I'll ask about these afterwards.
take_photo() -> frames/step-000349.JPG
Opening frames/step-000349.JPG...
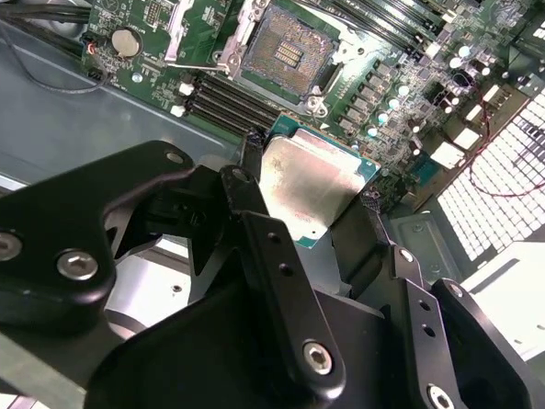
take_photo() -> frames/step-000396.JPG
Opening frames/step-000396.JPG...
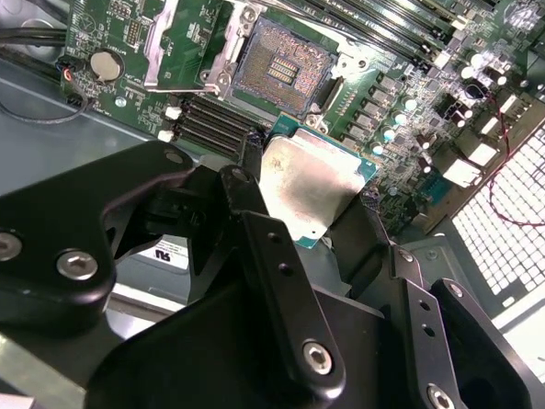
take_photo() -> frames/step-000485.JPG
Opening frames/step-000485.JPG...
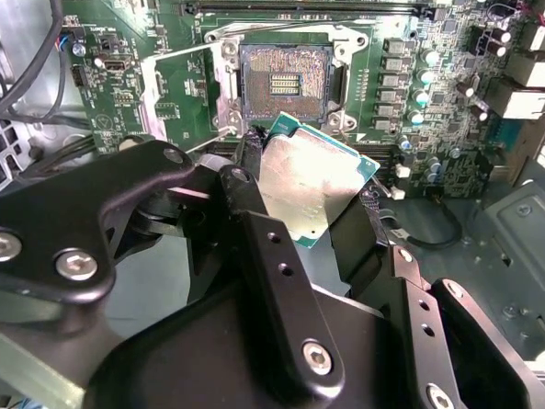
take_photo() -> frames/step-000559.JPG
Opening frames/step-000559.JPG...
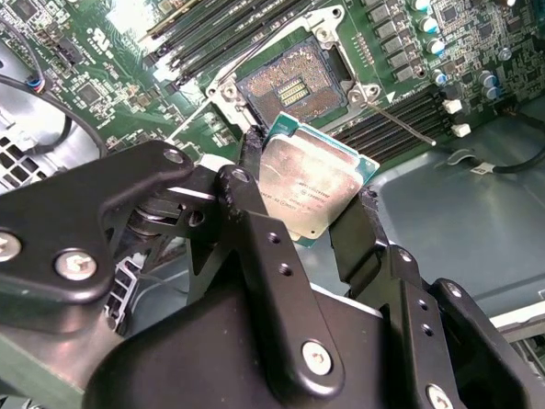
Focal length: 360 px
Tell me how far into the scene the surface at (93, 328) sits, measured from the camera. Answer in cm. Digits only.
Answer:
6
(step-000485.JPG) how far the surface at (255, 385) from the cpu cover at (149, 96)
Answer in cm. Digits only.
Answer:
17
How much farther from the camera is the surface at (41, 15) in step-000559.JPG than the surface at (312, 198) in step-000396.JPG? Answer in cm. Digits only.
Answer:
7
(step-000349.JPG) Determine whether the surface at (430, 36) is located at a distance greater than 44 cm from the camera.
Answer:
nope
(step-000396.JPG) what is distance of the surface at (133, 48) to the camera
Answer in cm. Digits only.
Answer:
25
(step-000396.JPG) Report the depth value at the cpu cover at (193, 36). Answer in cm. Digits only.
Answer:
24
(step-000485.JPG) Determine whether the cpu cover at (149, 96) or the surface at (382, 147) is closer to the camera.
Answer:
cpu cover at (149, 96)
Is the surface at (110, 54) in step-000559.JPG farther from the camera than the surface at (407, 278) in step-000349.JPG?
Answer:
yep
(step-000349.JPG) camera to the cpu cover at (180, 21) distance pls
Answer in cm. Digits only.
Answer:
21
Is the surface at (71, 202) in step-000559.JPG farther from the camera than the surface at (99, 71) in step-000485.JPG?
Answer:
nope
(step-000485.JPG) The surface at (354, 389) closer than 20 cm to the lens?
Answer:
yep
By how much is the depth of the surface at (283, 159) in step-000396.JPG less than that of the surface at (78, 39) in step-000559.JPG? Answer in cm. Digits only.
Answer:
9
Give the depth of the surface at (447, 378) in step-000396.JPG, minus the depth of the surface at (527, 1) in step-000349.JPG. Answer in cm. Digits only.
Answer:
-18
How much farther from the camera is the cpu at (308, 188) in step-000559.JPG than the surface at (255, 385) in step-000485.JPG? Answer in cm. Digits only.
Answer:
8
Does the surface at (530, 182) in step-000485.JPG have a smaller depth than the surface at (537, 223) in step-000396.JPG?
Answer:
nope
